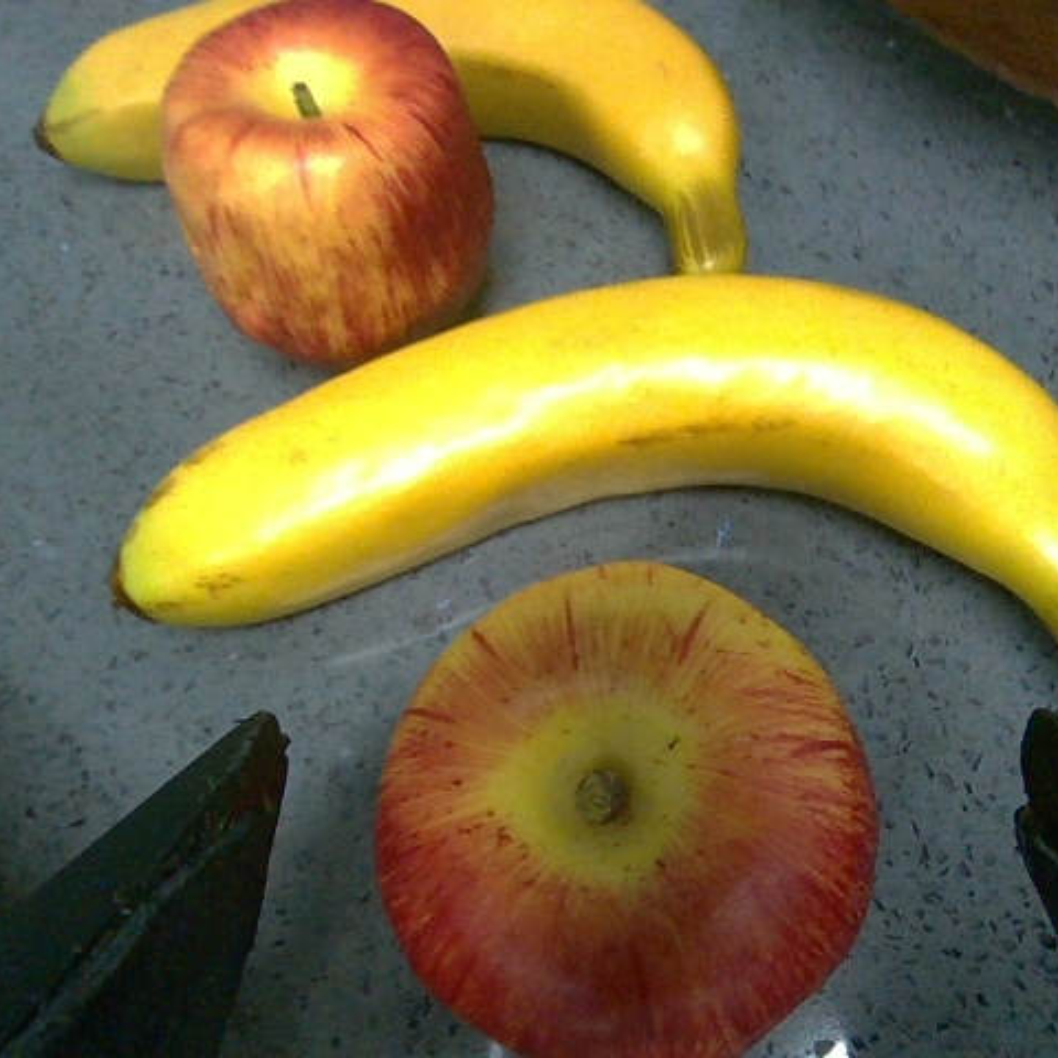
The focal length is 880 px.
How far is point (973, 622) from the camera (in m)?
0.171
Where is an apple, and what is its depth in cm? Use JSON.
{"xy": [629, 799], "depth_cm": 10.8}
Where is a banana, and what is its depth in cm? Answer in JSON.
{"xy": [838, 395], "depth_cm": 15.7}
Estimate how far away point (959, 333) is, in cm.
16.2
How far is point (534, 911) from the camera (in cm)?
10.0
